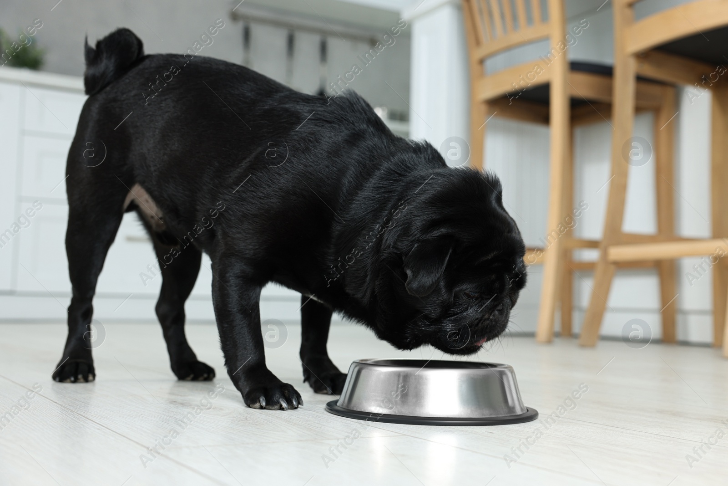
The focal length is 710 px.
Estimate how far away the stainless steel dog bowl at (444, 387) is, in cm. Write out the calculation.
Edge pixels: (325, 404), (537, 414)
True size ≈ 31.1 cm
Size in pixels = √((537 − 325)² + (414 − 404)²) = 212 px
Depth = focal length × true size / size in pixels = 710 × 31.1 / 212 = 104.2 cm
